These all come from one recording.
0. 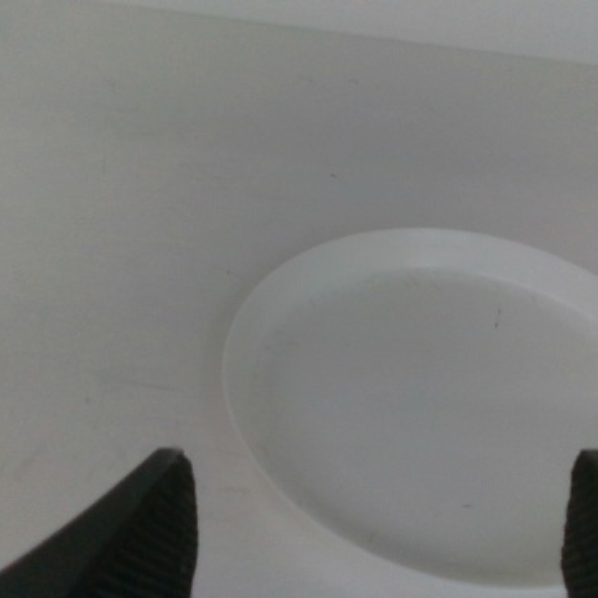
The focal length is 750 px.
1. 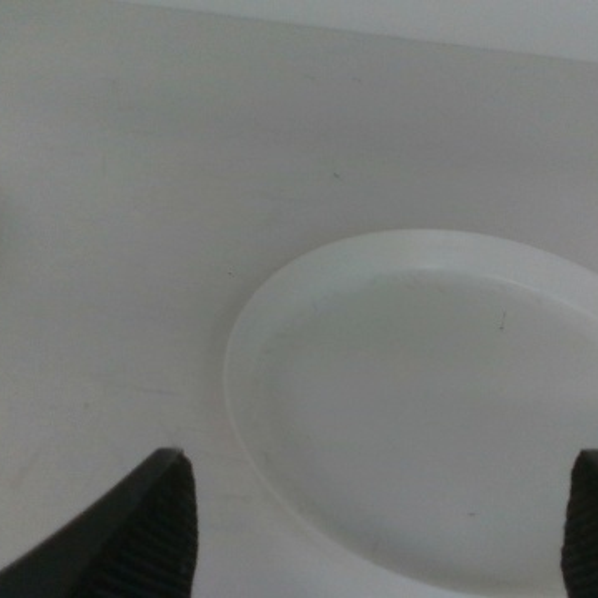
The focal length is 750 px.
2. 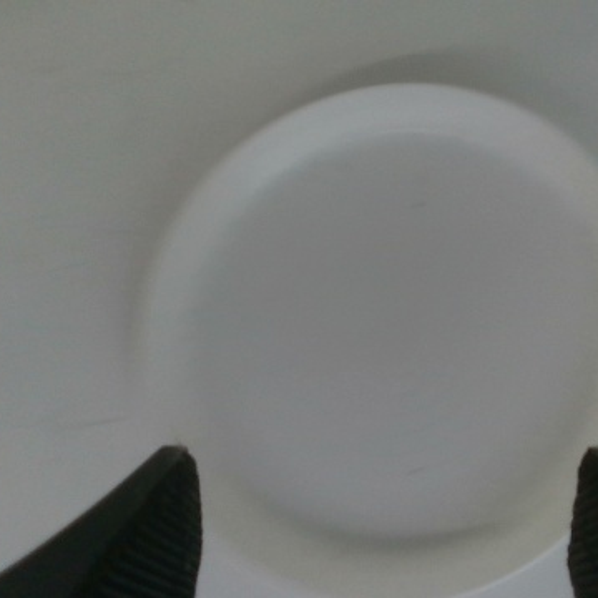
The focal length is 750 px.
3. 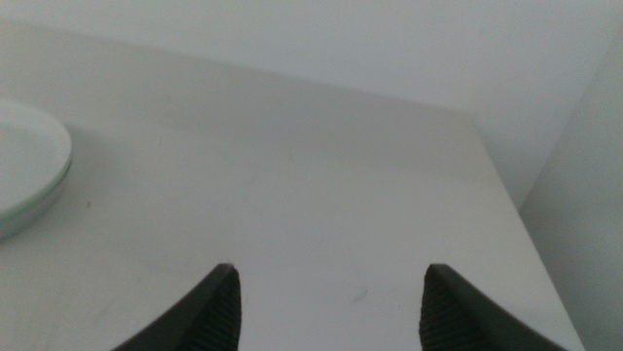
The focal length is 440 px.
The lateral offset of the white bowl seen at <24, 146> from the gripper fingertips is 9.7 inches to the left.
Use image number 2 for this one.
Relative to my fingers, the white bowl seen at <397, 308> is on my right.
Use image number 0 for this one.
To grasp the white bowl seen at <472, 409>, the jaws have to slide right.
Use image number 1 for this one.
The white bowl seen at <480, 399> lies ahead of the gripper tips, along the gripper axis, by 6.7 inches.
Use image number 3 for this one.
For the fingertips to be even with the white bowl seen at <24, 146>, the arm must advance 9.9 inches.
